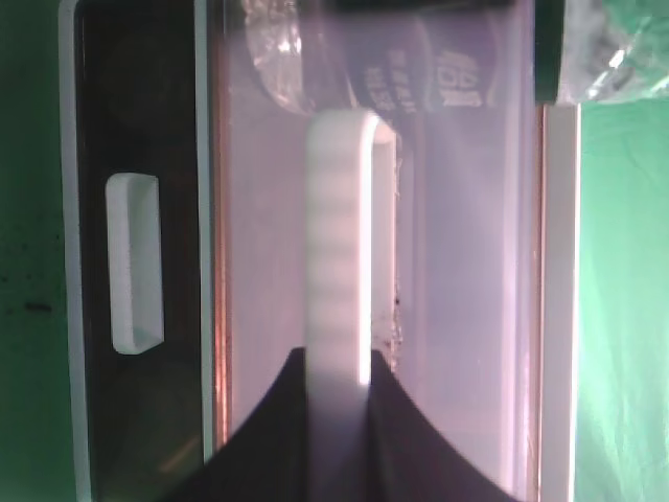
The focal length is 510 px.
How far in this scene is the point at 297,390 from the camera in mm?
94

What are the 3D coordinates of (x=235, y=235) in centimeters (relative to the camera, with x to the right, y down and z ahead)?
(-5.9, 0.2, 30.0)

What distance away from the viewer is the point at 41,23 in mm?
307

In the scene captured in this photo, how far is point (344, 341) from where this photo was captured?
0.311 ft

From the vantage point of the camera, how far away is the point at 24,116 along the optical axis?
29.4cm

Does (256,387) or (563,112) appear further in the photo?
(256,387)

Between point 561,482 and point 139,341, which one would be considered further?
point 139,341

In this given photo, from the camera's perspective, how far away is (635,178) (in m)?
0.443

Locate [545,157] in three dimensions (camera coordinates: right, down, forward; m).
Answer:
(0.102, -0.037, 0.252)

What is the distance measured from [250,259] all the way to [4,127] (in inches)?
5.90

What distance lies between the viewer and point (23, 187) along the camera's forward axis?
29.1cm

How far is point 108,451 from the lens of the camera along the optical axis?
0.319 metres

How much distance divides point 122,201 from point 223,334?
0.307ft

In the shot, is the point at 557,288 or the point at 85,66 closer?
the point at 557,288

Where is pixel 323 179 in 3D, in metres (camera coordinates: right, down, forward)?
(-0.002, -0.010, 0.095)

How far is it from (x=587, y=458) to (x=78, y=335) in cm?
42.9

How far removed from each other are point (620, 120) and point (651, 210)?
3.20 inches

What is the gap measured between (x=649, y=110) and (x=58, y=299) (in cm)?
47.5

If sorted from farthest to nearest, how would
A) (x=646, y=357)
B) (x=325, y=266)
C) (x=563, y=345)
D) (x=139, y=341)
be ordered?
(x=646, y=357) → (x=139, y=341) → (x=563, y=345) → (x=325, y=266)

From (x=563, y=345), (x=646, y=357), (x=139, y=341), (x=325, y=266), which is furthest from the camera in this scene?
(x=646, y=357)

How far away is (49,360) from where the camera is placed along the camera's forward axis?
0.304 meters

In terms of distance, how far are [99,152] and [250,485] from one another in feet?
0.970

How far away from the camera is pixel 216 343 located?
0.300 meters
